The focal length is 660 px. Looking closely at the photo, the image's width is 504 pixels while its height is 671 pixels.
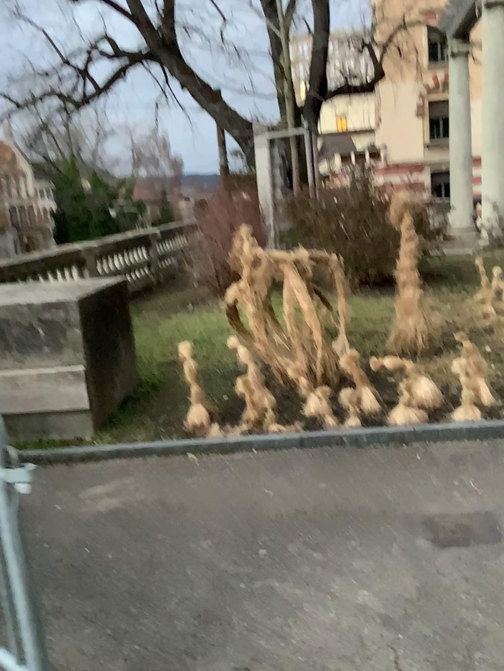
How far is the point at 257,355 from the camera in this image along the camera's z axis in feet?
15.6

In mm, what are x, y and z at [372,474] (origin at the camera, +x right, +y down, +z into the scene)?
(649, 745, 3569)

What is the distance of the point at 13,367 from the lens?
444cm

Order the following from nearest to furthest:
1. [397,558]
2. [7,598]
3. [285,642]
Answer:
[7,598], [285,642], [397,558]

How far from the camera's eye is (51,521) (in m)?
3.38

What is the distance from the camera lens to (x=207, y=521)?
3.21m

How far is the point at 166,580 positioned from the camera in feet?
8.94

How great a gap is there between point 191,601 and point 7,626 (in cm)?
88

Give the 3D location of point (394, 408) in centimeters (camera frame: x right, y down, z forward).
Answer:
(88, 45, 408)

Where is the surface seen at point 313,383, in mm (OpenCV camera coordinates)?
(414, 324, 4471)

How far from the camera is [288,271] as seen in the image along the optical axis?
4.72 m

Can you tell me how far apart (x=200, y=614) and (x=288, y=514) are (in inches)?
32.7

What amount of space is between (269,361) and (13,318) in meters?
1.75

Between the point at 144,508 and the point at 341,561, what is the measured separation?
115 cm

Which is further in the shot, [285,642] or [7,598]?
[285,642]

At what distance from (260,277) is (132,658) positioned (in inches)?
118

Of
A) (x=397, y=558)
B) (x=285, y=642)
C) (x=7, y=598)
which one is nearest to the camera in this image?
(x=7, y=598)

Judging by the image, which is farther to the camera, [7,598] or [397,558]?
[397,558]

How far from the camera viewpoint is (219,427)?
4372 millimetres

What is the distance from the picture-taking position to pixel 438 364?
4.40 m

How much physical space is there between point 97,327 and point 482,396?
8.28 ft

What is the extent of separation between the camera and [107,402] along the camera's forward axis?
470 cm

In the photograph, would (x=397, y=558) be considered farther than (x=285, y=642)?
Yes
